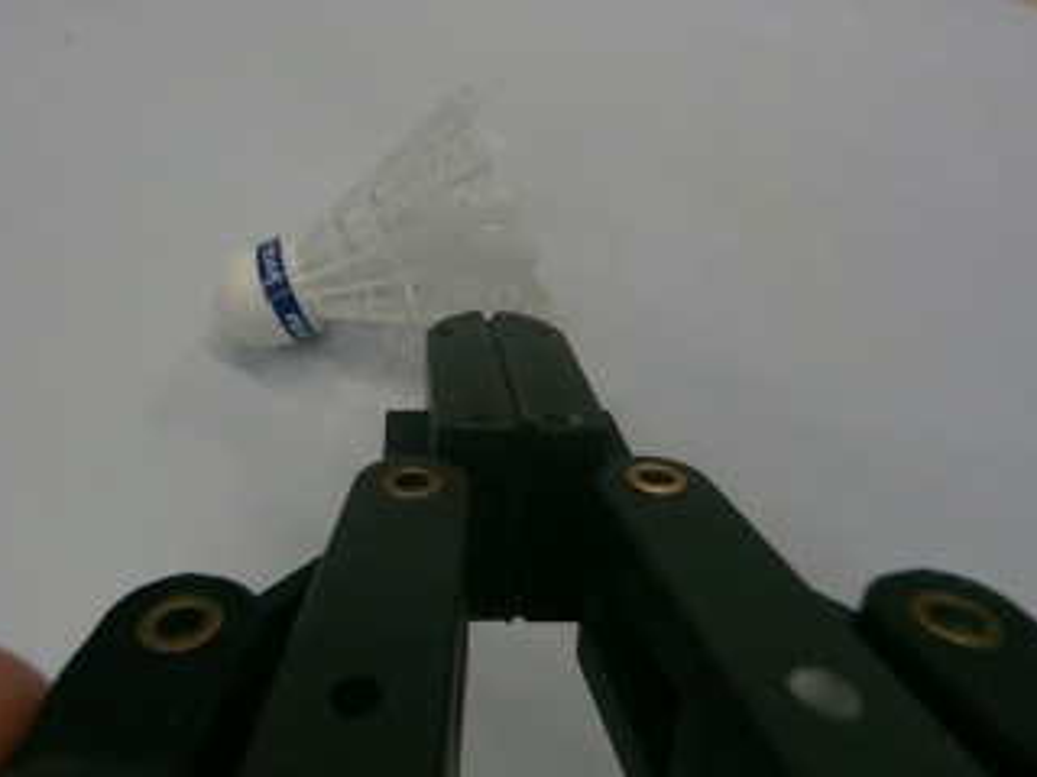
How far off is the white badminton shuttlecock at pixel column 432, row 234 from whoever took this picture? approximately 6.3in
